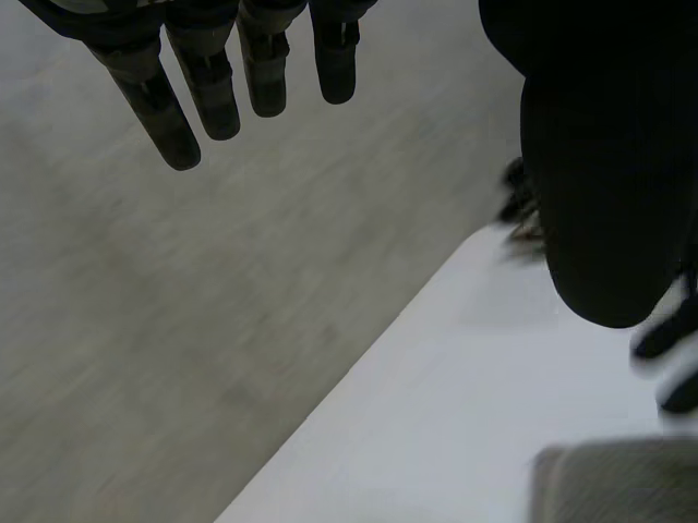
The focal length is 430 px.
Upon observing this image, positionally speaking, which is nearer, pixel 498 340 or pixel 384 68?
pixel 498 340

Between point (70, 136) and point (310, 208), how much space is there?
1.204ft

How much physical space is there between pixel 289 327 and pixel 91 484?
0.329m

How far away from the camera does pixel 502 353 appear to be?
50.7 centimetres

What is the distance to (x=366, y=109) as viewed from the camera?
873 millimetres

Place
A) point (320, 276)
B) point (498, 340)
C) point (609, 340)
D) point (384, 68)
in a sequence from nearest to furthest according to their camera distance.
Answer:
1. point (609, 340)
2. point (498, 340)
3. point (320, 276)
4. point (384, 68)

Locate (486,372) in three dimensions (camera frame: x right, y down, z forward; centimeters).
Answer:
(15.8, 12.4, 49.4)

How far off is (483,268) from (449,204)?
9.75 inches

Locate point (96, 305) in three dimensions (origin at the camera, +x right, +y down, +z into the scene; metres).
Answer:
(-0.333, 0.053, 0.558)

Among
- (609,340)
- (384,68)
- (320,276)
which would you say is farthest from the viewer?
(384,68)

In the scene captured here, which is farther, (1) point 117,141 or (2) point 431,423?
(1) point 117,141

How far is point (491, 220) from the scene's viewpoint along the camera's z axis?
3.367ft

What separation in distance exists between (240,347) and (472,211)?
620 mm

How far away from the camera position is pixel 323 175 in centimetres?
78.6

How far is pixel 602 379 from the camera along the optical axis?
38.3 cm

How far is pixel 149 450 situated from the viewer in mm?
562

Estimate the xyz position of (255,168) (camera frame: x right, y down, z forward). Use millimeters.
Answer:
(-158, -162, 716)

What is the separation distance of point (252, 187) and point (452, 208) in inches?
18.21

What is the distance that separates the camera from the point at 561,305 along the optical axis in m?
0.515

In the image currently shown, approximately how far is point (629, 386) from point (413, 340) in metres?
0.355

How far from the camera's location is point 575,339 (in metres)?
0.449

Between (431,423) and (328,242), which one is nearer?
(431,423)

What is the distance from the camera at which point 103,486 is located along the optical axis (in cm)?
52.8
